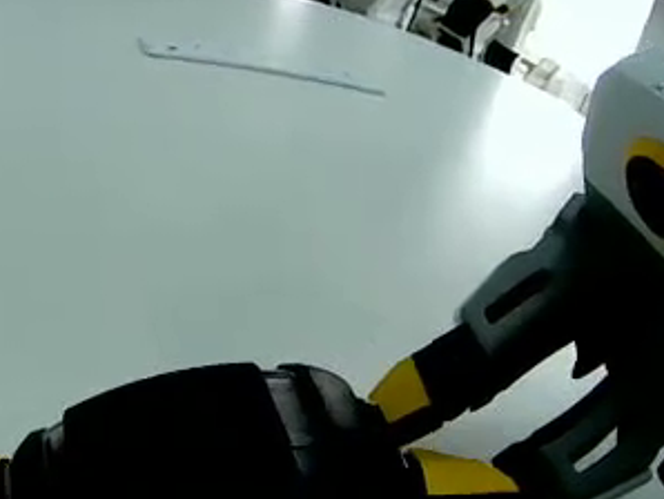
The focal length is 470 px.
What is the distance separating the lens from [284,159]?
30.3cm

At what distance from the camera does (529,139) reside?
2.122 feet

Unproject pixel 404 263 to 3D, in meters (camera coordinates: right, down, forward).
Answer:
(0.042, 0.009, 0.271)

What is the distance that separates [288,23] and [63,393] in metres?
0.599

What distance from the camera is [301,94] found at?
0.407 metres

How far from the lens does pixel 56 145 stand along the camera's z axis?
0.222 metres

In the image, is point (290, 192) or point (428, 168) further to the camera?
point (428, 168)

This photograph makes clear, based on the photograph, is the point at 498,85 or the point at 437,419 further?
the point at 498,85

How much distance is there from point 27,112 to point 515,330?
0.929ft

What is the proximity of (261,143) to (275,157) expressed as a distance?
0.050 ft

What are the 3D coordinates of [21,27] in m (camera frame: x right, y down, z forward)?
(-0.268, -0.199, 0.316)

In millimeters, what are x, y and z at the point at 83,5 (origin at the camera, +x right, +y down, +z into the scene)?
(-258, -267, 406)

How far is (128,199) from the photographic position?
0.215 meters

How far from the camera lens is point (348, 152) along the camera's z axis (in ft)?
1.145

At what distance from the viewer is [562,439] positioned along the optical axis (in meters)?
0.130

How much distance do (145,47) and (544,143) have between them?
1.936 ft

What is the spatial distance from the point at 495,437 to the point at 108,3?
543mm

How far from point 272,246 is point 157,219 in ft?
0.194

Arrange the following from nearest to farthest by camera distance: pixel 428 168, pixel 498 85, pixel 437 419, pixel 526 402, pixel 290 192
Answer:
pixel 437 419, pixel 526 402, pixel 290 192, pixel 428 168, pixel 498 85

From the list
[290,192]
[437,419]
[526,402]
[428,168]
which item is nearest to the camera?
[437,419]

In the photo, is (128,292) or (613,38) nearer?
(128,292)

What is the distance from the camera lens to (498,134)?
0.581m

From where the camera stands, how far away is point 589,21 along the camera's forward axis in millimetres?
4592
